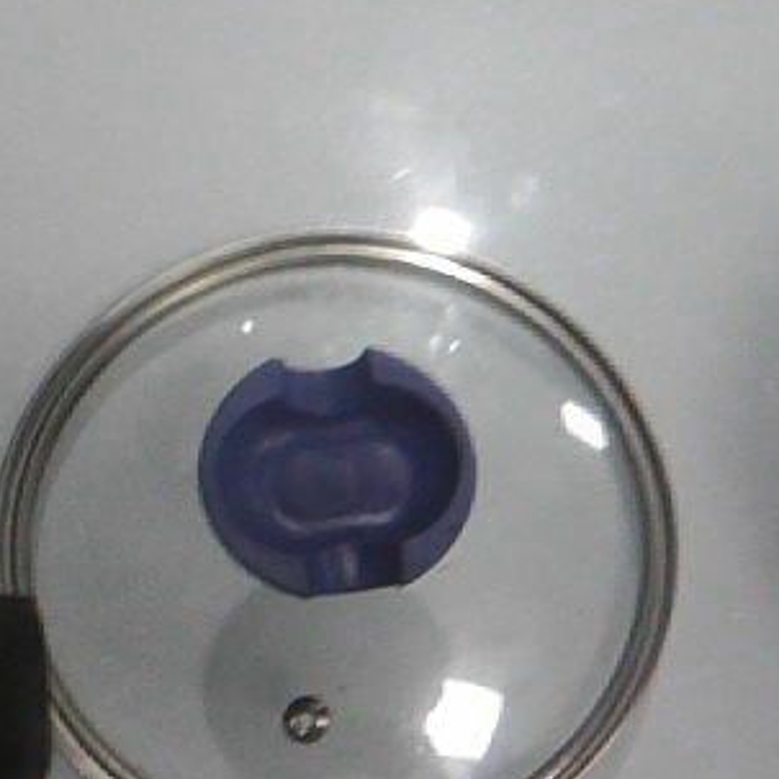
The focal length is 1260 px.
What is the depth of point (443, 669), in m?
0.32
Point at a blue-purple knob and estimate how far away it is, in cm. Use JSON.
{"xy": [335, 474], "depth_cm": 28.5}
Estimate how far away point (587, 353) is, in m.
0.35
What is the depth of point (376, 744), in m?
0.31
